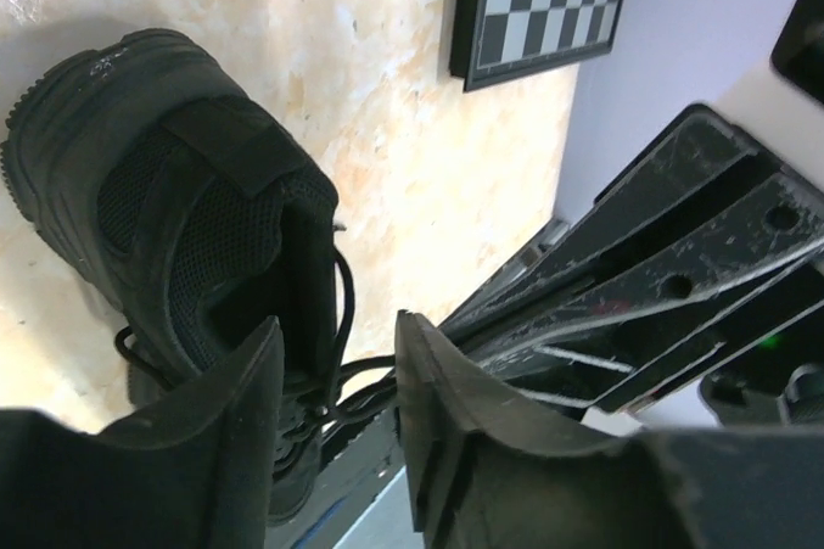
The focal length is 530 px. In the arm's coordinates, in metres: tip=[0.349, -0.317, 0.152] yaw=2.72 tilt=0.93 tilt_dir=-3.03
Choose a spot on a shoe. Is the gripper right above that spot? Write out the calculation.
Shoe: pixel (174, 195)
Spot straight below the gripper: (113, 214)
Gap right in the picture ≈ -0.022 m (measured parallel to the ground, though from here the point appears right of the landing spot)
Gap up in the picture ≈ 0.034 m
Picture right, in the arm's axes = (cos(yaw), sin(yaw)) = (cos(2.72), sin(2.72)) = (-0.912, 0.409)
Picture up, in the arm's axes = (-sin(yaw), cos(yaw)) = (-0.409, -0.912)
Move = gap right × picture right + gap up × picture up = -0.022 × (-0.912, 0.409) + 0.034 × (-0.409, -0.912) = (0.006, -0.040) m
Target = tip + move = (0.349, -0.317) + (0.006, -0.040) = (0.355, -0.357) m
Length of the move = √(0.006² + (-0.040)²) = 0.040 m
Lined up (within 0.02 m)? 0.040 ≥ 0.02, so no
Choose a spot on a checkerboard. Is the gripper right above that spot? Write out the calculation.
Checkerboard: pixel (547, 6)
Spot straight below the gripper: (113, 214)
Gap right in the picture ≈ 0.374 m
Gap up in the picture ≈ 0.083 m
Picture right, in the arm's axes = (cos(yaw), sin(yaw)) = (cos(2.72), sin(2.72)) = (-0.912, 0.409)
Picture up, in the arm's axes = (-sin(yaw), cos(yaw)) = (-0.409, -0.912)
Move = gap right × picture right + gap up × picture up = 0.374 × (-0.912, 0.409) + 0.083 × (-0.409, -0.912) = (-0.375, 0.077) m
Target = tip + move = (0.349, -0.317) + (-0.375, 0.077) = (-0.026, -0.240) m
Length of the move = √((-0.375)² + 0.077²) = 0.383 m
Lined up (within 0.02 m)? 0.383 ≥ 0.02, so no
